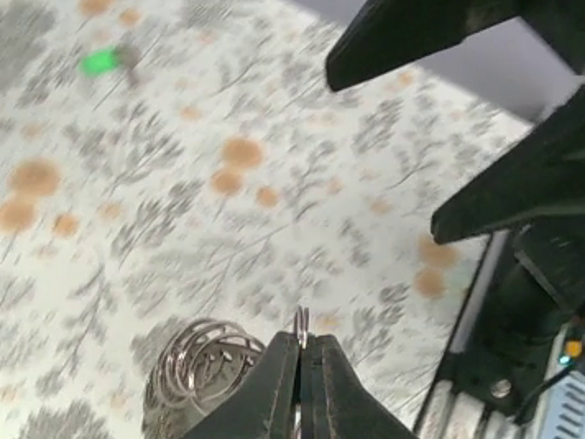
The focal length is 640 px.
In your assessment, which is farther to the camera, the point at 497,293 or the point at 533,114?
the point at 533,114

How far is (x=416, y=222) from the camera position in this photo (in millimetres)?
603

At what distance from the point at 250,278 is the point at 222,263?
2.6 centimetres

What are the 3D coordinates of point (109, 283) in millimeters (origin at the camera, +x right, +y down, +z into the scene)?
(-142, 50, 497)

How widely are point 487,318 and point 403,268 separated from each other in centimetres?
8.4

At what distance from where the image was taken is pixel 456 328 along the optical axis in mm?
543

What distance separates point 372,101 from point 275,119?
0.383 ft

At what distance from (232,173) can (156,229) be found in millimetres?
94

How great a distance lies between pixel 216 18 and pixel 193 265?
32.7 cm

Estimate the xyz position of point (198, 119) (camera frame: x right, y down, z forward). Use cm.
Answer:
(-9.0, -9.5, 62.4)

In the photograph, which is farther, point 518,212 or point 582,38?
point 582,38

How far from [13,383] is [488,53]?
2.009 feet

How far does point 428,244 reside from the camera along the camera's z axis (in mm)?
590

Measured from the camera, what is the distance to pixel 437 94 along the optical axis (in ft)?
2.39

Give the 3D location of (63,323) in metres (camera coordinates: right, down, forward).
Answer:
(-0.168, 0.076, 0.468)

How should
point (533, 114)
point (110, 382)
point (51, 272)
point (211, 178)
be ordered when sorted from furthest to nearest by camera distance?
point (533, 114) → point (211, 178) → point (51, 272) → point (110, 382)

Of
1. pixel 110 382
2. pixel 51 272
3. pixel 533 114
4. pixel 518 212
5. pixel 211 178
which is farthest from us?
pixel 533 114

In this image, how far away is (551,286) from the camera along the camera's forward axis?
46.2 centimetres

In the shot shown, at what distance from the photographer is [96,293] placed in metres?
0.49

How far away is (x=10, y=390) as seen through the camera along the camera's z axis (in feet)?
1.41

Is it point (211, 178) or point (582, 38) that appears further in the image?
point (211, 178)

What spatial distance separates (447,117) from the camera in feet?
2.32

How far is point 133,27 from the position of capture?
2.249ft
